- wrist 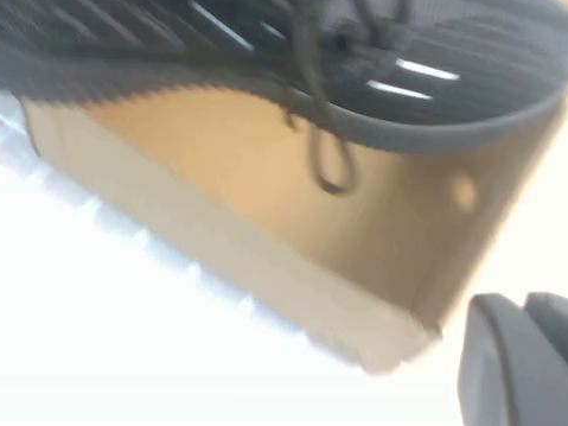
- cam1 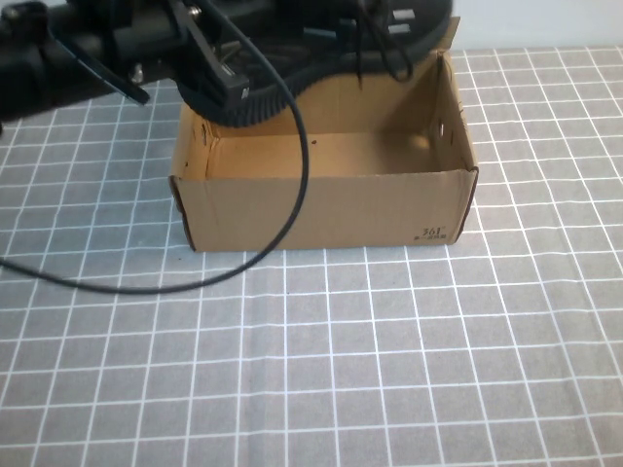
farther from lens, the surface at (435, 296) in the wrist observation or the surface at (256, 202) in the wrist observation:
The surface at (256, 202) in the wrist observation
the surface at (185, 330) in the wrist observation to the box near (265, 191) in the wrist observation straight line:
125 mm
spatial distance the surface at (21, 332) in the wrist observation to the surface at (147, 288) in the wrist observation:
92 mm
